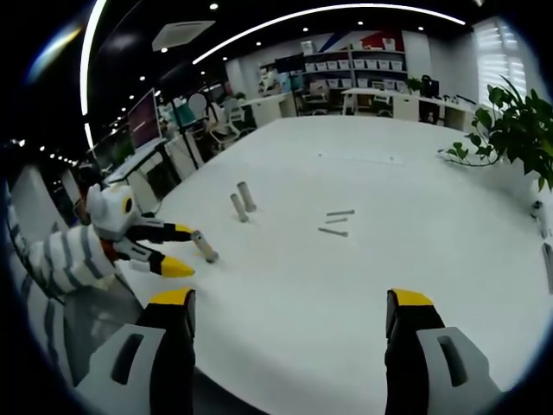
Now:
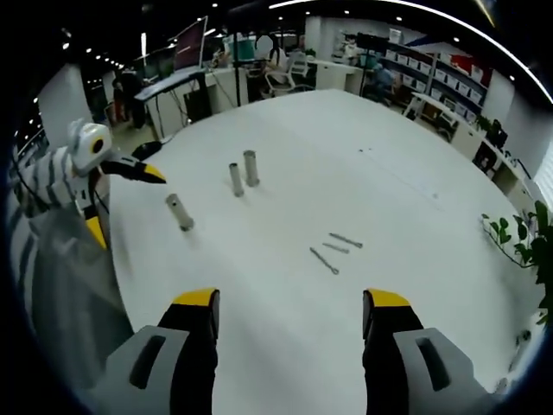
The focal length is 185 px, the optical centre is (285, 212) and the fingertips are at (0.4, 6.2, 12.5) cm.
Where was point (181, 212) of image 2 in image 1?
[205, 245]
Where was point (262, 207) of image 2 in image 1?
[266, 221]
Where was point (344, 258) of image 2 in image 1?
[346, 224]
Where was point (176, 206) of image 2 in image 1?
[201, 240]
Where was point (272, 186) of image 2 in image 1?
[267, 205]
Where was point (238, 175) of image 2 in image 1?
[239, 204]
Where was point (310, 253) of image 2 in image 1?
[319, 232]
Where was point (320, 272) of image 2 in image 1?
[332, 241]
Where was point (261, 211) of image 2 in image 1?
[268, 223]
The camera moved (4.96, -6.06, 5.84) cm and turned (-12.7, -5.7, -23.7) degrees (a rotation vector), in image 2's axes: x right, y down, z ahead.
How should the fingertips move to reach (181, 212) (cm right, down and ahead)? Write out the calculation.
Same point in image 1: (205, 245)
Lens distortion: too large to triangulate
Depth by eye: about 23.8 cm
Right of the camera: about -15.1 cm
Down from the camera: about 0.0 cm
From the fingertips = (right, down, depth) - fingertips = (-15.1, 0.0, 23.8) - (0.4, 6.2, 12.5) = (-15.5, -6.2, 11.3) cm
Between the fingers? no
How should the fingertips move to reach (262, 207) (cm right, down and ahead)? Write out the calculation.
Same point in image 1: (266, 221)
Lens distortion: small
Without the rotation = (266, 221) rotated by (12.7, 5.7, 23.7) degrees = (290, 176)
Parallax in y = 176 - 207 = -31 px
Pixels from centre = 176 - 212 = -36 px
Depth = (focal length * move down - pixels from centre * move ahead) / parallax = (185 * (-6.06) - (-36) * 5.84) / (-31) = (-1121.1 - (-210.24)) / (-31) = -910.86 / (-31) = 29.4 cm
Right of the camera = (x - centre x) * depth / focal length = (262 - 285) * 29.4 / 185 = -3.7 cm
Down from the camera = (y - centre y) * depth / focal length = (207 - 212) * 29.4 / 185 = -0.8 cm
From the fingertips = (right, down, depth) - fingertips = (-3.7, -0.8, 29.4) - (0.4, 6.2, 12.5) = (-4.1, -7.0, 16.9) cm
Between the fingers? no
